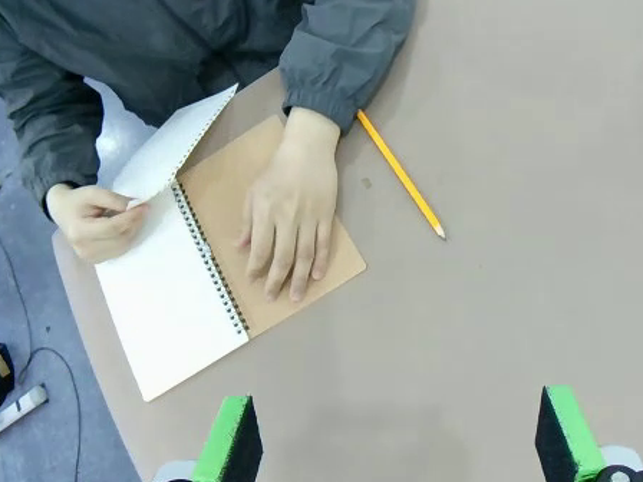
Give the 3D distance separating the grey sleeve near (345, 50) and the surface at (356, 66). Tell me briefly.
Answer:
approx 0.8 in
Under 40 in from the camera, the grey sleeve near (345, 50)? Reply YES or NO.
Answer:
YES
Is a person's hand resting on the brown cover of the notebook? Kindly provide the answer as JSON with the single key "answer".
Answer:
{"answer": "yes"}
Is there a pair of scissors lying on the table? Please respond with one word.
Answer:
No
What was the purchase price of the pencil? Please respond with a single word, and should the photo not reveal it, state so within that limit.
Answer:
Indeterminable
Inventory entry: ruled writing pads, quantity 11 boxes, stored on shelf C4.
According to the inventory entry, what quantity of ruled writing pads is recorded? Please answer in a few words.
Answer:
11 boxes
Which one is less deep in the scene, the surface at (106, 342) or the surface at (376, 382)? Tell me briefly.
Answer:
Closer: the surface at (376, 382)
Next, the distance between the surface at (336, 448) and the spiral notebook near (193, 291). Tell me briefly.
Answer:
roughly 8.6 in
